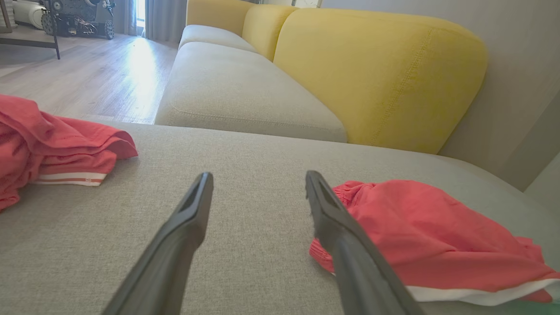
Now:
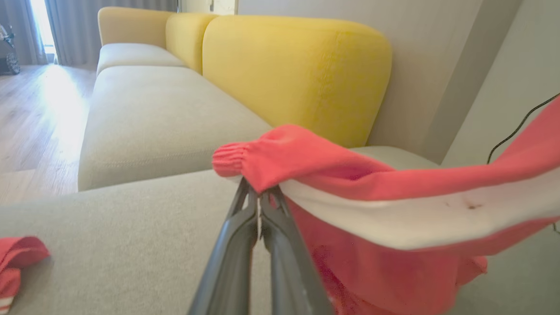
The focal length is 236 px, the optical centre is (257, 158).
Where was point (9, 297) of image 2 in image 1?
[103, 174]
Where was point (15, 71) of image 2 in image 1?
[109, 36]
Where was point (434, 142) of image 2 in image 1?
[517, 168]
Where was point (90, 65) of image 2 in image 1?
[171, 43]
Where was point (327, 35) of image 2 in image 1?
[420, 28]
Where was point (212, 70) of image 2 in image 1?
[282, 58]
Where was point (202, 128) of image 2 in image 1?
[270, 101]
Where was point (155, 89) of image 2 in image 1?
[231, 63]
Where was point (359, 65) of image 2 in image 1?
[449, 65]
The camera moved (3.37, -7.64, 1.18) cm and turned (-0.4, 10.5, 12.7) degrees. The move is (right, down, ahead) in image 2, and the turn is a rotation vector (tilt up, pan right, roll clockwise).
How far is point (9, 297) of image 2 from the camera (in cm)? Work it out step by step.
Match in image 1: (103, 174)
Lens distortion: too large to triangulate
Estimated depth ≈ 20.7 cm
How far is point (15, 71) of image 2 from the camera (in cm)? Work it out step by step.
Match in image 1: (109, 36)
Lens distortion: too large to triangulate
Estimated depth ≈ 226.1 cm
